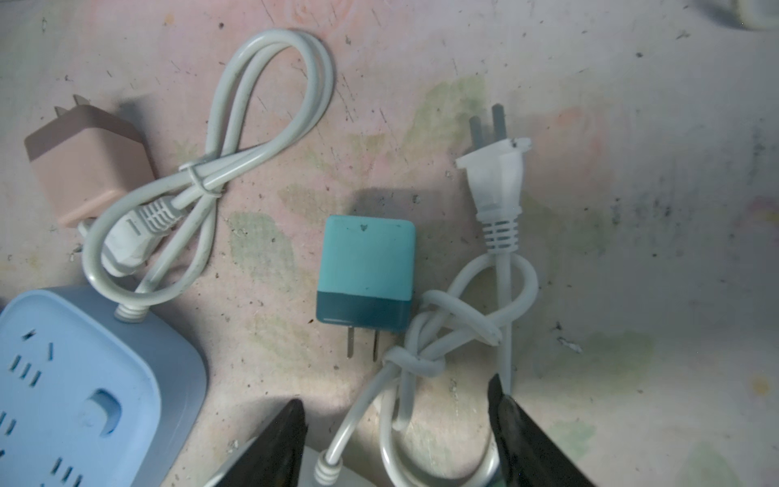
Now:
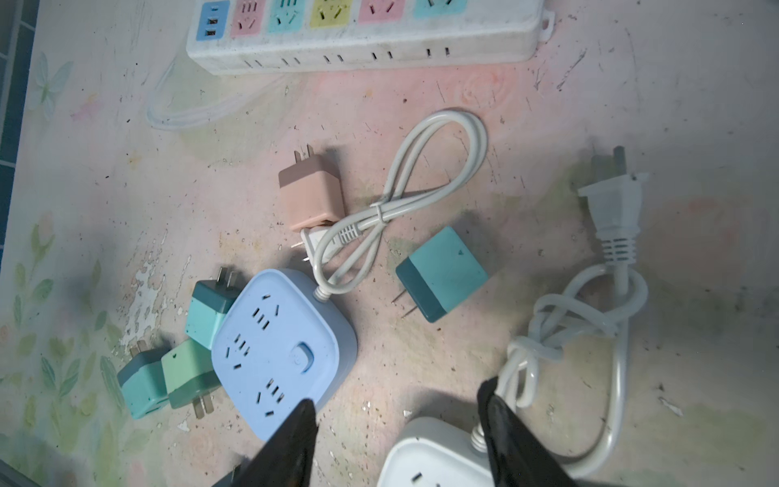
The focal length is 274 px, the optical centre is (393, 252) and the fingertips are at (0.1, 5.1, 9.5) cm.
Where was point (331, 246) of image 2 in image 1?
[133, 239]
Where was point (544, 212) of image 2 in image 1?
[413, 149]
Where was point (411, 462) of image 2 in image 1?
out of view
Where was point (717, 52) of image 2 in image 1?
out of view
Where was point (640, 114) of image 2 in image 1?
[497, 18]
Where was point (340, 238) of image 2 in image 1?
[147, 224]
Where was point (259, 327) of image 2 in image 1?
[26, 384]
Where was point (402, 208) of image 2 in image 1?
[230, 168]
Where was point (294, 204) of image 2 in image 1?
[57, 185]
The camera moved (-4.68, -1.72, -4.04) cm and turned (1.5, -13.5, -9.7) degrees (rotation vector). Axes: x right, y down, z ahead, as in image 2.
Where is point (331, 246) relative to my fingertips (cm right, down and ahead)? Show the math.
Same point in image 1: (133, 239)
Lens distortion: small
Without the rotation = (133, 239) rotated by (-1.5, 13.5, 9.7) degrees = (239, 216)
Shift in x = 239 - 331 = -92 px
Pixels from centre = 239 - 393 = -154 px
Depth = (focal length · move right - pixels from centre · move ahead) / shift = (274 · (-4.68) - (-154) · (-4.04)) / (-92) = (-1282.32 - 622.16) / (-92) = -1904.48 / (-92) = 20.7 cm
Right of the camera = (x - centre x) · depth / focal length = (331 - 393) · 20.7 / 274 = -4.7 cm
Down from the camera = (y - centre y) · depth / focal length = (246 - 252) · 20.7 / 274 = -0.5 cm
Offset = (right, down, depth) - fingertips = (-4.7, -0.5, 20.7) - (0.1, 5.1, 9.5) = (-4.8, -5.6, 11.2) cm
Is that point where the fingertips would close? no
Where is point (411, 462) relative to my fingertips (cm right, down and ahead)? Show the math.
Same point in image 1: out of view, so can't triangulate
Depth ≈ 16.1 cm
Right of the camera ≈ 1.1 cm
Down from the camera ≈ 11.5 cm
Offset = (right, down, depth) - fingertips = (1.1, 11.5, 16.1) - (0.1, 5.1, 9.5) = (1.0, 6.4, 6.6) cm
Is that point where the fingertips would close? no
